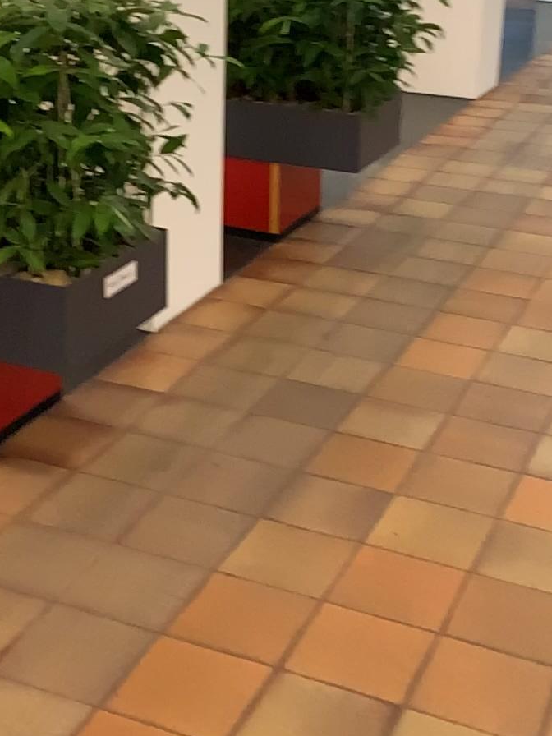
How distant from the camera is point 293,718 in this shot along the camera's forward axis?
8.10 ft

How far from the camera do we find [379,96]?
4.77 m

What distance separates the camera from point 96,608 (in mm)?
2754

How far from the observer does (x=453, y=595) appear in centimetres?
285

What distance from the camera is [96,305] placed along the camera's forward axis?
3.14 m

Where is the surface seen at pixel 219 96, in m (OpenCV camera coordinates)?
(-0.19, -0.90, 4.29)

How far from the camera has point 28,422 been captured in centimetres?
347

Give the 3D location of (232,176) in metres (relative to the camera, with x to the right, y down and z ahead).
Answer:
(-0.16, -0.68, 4.62)

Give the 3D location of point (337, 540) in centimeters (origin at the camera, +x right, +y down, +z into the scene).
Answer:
(14, 38, 303)

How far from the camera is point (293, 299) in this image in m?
4.36

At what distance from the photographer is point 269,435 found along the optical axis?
11.5 feet

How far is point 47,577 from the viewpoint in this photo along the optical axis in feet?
9.34
